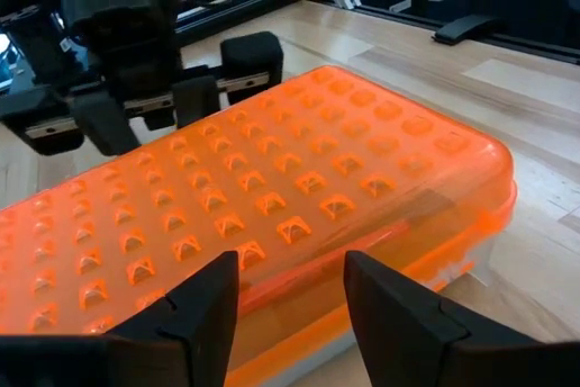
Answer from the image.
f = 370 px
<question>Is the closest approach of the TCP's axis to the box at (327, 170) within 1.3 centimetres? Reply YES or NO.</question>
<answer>NO</answer>
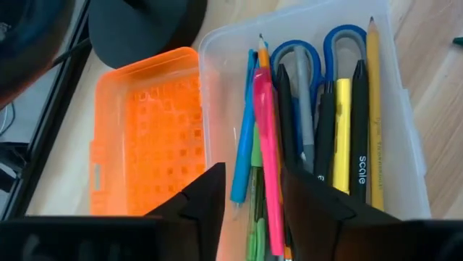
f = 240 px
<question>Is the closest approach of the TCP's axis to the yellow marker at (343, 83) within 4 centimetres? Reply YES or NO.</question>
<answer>NO</answer>
